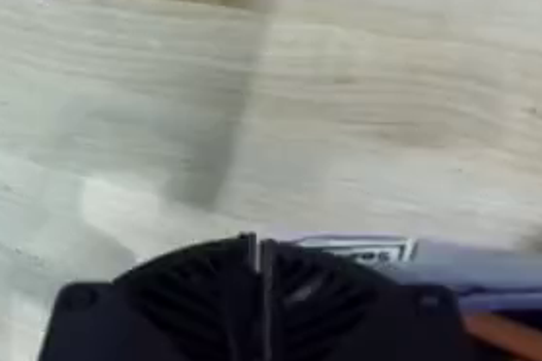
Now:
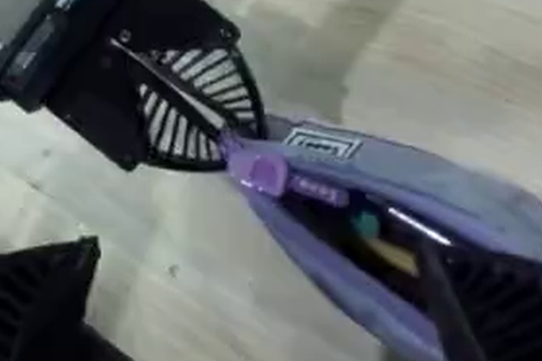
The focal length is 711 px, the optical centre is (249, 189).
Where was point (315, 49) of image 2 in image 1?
[273, 142]
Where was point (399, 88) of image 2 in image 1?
[409, 182]
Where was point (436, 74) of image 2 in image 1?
[459, 156]
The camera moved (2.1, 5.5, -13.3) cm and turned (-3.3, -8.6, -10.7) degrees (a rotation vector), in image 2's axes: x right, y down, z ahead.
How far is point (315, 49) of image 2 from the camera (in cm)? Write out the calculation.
Same point in image 1: (273, 142)
Lens distortion: small
Corrected for the turn = (273, 142) rotated by (3.3, 8.6, 10.7) degrees = (393, 115)
Parallax in x = 393 - 315 = 78 px
Pixels from centre = 393 - 249 = 144 px
Depth = (focal length * move right - pixels from centre * move ahead) / parallax = (711 * 2.1 - 144 * (-13.3)) / 78 = (1493.1 - (-1915.2)) / 78 = 3408.3 / 78 = 43.7 cm
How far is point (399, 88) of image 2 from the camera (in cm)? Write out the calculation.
Same point in image 1: (409, 182)
Lens distortion: small
Corrected for the turn = (409, 182) rotated by (3.3, 8.6, 10.7) degrees = (528, 181)
Parallax in x = 528 - 399 = 129 px
Pixels from centre = 528 - 249 = 279 px
Depth = (focal length * move right - pixels from centre * move ahead) / parallax = (711 * 2.1 - 279 * (-13.3)) / 129 = (1493.1 - (-3710.7)) / 129 = 5203.8 / 129 = 40.3 cm
